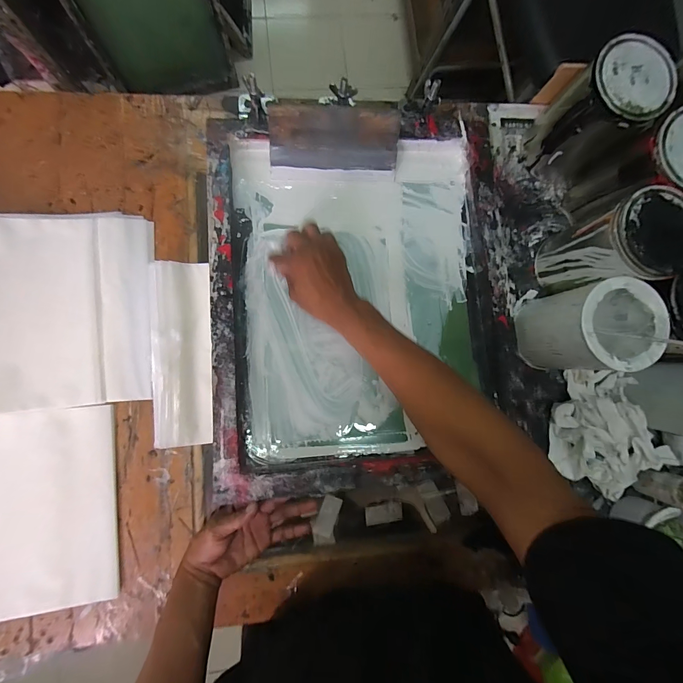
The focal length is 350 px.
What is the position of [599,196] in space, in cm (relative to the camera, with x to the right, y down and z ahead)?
(37.2, -21.0, 50.0)

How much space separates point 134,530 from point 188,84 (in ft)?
4.514

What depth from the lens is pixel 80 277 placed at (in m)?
0.456

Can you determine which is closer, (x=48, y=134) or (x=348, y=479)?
(x=348, y=479)

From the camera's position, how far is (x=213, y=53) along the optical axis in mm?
1122

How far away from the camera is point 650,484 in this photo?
501 mm

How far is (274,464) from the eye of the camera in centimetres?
44.7

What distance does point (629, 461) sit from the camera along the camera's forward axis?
0.500 metres

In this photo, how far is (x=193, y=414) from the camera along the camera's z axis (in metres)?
0.475

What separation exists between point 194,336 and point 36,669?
138.3 cm

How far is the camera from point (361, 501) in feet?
1.655

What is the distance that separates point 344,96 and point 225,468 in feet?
1.636

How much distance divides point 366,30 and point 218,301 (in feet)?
4.915

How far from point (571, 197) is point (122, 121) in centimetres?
68.0

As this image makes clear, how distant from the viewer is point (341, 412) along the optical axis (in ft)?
1.533

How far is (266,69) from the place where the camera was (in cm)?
128.0

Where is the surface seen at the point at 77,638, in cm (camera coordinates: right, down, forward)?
(-34.2, 38.5, 44.8)

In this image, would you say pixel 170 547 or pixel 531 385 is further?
pixel 531 385

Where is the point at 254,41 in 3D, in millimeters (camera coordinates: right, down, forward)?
(-323, -1115, 1287)

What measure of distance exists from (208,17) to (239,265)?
103.5 centimetres

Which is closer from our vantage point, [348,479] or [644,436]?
[348,479]
